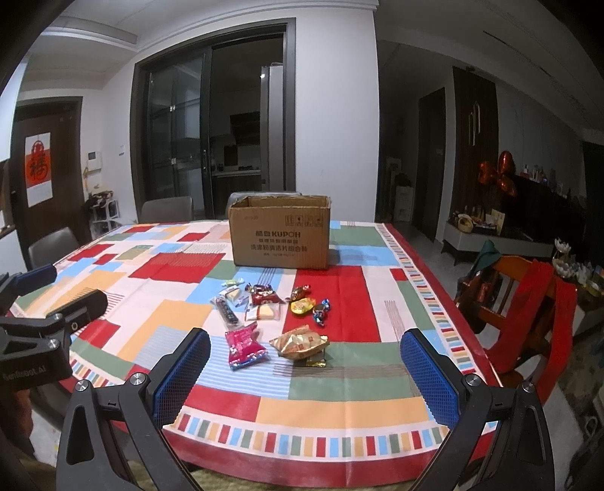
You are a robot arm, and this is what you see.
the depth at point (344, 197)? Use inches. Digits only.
65
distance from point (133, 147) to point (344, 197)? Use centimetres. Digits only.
198
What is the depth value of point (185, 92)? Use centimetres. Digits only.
143
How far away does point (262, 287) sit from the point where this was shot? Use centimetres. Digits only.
46
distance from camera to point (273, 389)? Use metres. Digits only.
0.26
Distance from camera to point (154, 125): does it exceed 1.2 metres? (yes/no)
Yes.
